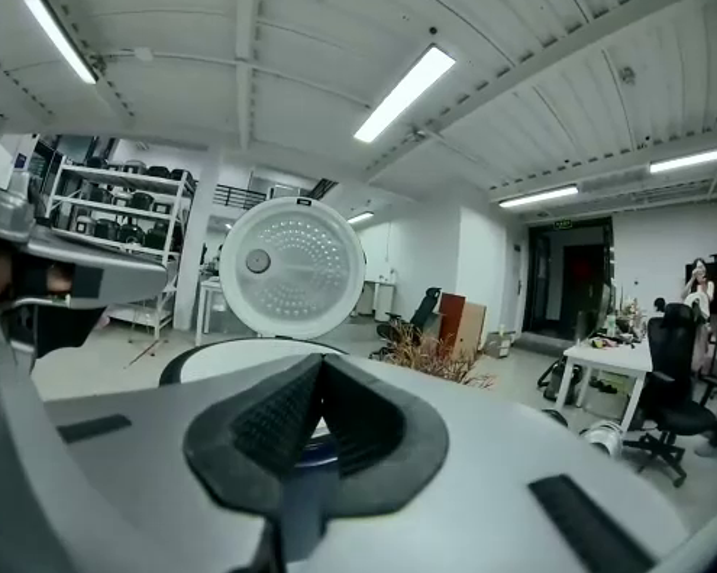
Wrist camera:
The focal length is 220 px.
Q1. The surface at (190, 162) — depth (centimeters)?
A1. 415.2cm

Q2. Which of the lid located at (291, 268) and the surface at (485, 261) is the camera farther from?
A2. the surface at (485, 261)

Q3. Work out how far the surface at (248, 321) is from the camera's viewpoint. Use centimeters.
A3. 35.2cm

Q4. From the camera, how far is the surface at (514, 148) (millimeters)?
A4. 2084mm

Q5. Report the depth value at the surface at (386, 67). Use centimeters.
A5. 126.6cm

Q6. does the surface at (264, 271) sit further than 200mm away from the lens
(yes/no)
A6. yes

